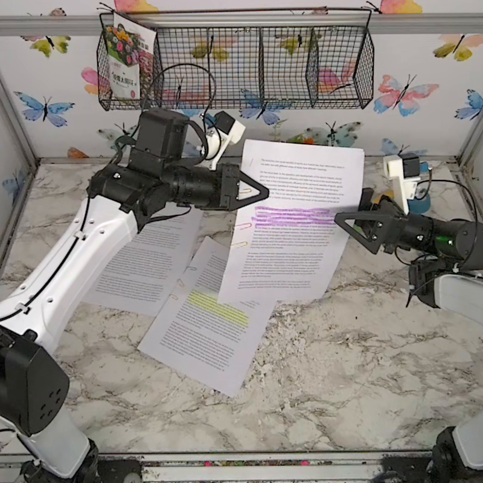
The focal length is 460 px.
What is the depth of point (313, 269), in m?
0.803
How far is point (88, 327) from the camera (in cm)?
93.3
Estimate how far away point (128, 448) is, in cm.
78.9
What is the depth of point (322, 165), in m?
0.739
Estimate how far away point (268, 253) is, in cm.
75.6
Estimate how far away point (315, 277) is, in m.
0.813
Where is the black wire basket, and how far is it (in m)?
(281, 57), 0.986 m
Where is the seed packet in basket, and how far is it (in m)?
(127, 44), 0.896 m
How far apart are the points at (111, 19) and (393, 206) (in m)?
0.645
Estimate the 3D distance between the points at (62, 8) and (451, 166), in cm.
104.9
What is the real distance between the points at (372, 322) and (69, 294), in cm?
67.5
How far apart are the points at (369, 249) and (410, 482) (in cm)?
40.8
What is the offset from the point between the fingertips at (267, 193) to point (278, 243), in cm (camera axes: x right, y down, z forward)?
2.2, 8.1, 3.1
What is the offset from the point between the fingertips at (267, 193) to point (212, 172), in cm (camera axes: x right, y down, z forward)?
-8.4, -3.0, -5.3
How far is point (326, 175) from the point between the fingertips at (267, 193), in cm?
10.4
